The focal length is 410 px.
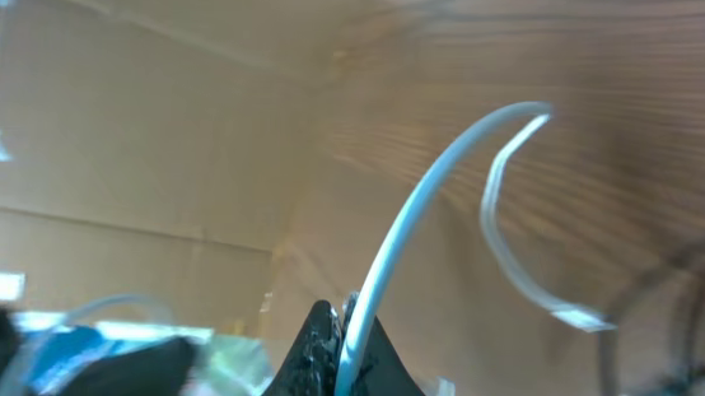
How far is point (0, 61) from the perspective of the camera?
2.118ft

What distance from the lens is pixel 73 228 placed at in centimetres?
75.1

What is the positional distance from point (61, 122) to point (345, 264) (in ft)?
1.85

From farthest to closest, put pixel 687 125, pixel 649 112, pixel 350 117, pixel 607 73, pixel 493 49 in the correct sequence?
pixel 350 117 → pixel 493 49 → pixel 607 73 → pixel 649 112 → pixel 687 125

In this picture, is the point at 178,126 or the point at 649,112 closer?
the point at 649,112

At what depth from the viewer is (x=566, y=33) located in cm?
39.2

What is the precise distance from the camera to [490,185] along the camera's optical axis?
1.424 ft

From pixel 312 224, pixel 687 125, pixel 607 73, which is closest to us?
pixel 687 125

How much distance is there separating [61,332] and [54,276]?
0.12 m

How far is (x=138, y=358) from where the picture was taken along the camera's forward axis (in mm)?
207

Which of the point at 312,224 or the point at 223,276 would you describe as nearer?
the point at 312,224

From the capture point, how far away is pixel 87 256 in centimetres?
77.4

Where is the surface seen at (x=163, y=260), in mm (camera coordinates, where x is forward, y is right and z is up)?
(837, -392, -129)

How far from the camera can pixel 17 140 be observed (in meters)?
0.68

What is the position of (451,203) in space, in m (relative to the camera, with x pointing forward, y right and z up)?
(0.480, 0.112, -0.005)

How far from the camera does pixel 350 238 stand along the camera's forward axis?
66.5 centimetres

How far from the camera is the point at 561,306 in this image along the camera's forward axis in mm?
343

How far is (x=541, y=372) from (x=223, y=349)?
2.581 feet

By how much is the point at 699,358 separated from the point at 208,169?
30.40 inches

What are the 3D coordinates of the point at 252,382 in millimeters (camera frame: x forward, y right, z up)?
(1003, -244, -448)

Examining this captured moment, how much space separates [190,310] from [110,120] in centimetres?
43.0

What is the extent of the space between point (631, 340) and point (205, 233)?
756 mm

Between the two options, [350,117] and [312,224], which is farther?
[312,224]
